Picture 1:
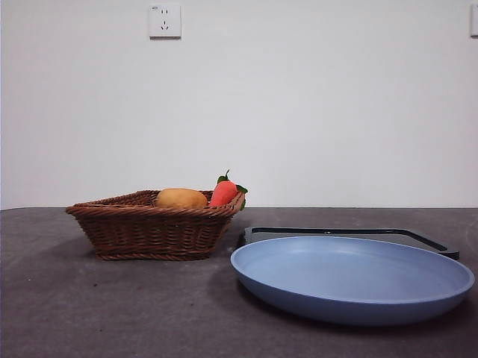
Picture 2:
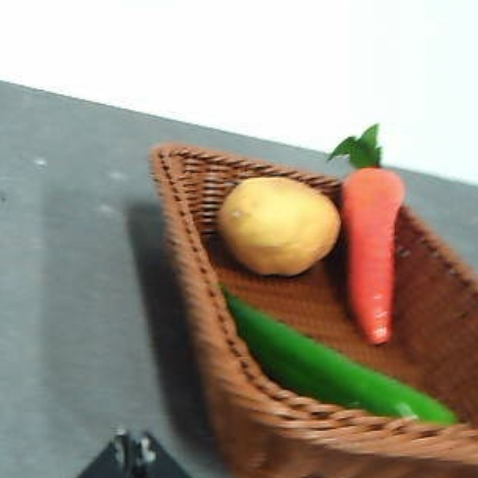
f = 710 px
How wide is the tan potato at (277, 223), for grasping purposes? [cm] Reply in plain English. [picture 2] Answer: The width of the tan potato at (277, 223) is 8 centimetres.
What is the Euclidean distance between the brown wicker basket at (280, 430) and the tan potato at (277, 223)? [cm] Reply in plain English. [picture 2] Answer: distance from the brown wicker basket at (280, 430) to the tan potato at (277, 223) is roughly 20 centimetres
